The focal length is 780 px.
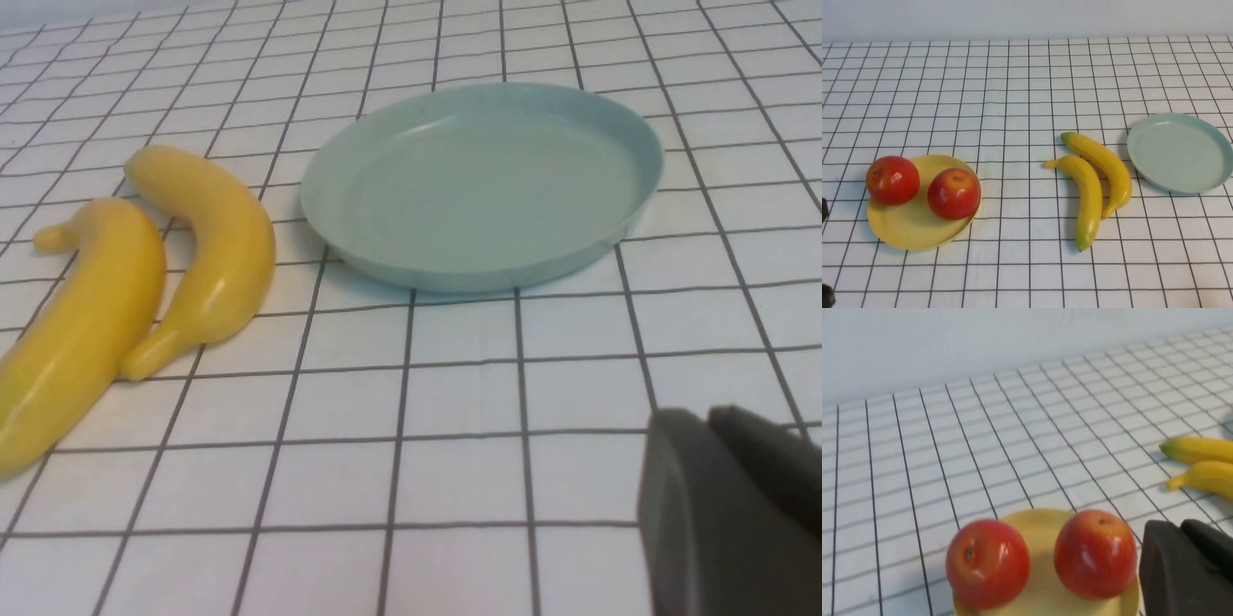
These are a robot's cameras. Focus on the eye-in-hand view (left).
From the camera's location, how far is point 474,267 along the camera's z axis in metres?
0.406

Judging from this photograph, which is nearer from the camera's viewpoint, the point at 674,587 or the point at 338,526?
the point at 674,587

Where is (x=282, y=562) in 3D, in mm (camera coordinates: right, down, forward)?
(-46, 87, 285)

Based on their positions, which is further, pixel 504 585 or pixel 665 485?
pixel 504 585

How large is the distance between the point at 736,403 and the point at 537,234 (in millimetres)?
148

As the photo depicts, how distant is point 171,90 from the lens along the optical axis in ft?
2.227

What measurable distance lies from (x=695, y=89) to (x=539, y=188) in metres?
0.166

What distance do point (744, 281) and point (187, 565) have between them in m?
0.276

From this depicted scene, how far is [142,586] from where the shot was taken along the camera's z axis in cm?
28.7

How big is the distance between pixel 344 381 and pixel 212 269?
0.090m

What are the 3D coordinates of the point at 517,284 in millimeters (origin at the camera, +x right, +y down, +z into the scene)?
(53, -20, 384)

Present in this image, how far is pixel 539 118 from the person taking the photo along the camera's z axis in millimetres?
515

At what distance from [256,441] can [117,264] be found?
12.3 cm

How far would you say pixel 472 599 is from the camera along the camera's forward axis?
26.3 cm

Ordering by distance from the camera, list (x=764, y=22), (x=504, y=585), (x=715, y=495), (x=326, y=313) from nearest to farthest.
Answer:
1. (x=715, y=495)
2. (x=504, y=585)
3. (x=326, y=313)
4. (x=764, y=22)

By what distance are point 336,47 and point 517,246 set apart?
0.380m

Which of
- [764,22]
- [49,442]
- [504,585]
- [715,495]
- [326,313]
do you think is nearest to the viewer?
[715,495]

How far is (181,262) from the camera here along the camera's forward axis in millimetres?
455

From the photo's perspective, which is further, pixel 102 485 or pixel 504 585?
pixel 102 485

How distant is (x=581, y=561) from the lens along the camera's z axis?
0.268m

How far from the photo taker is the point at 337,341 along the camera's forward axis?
0.380 metres

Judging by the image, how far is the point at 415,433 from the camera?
0.325 metres

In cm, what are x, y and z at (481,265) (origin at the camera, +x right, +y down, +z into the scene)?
(3.8, -3.1, 40.6)
